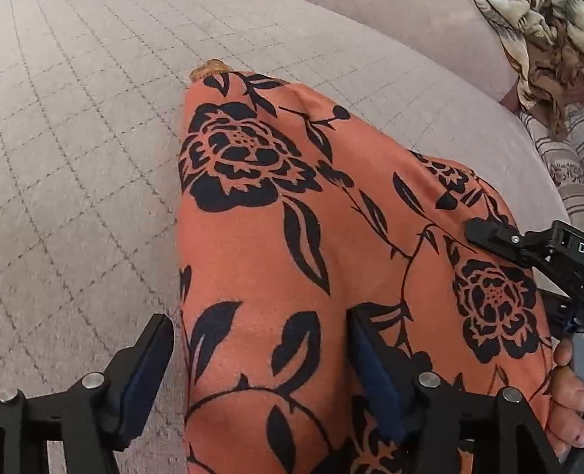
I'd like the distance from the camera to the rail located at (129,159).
I'd need a view that shows the rail, and this one doesn't.
Where in the image do you see the quilted sofa seat, and how far from the camera (in mm)?
(30,169), 126 millimeters
Do you see an orange flowered cloth anywhere?
Yep
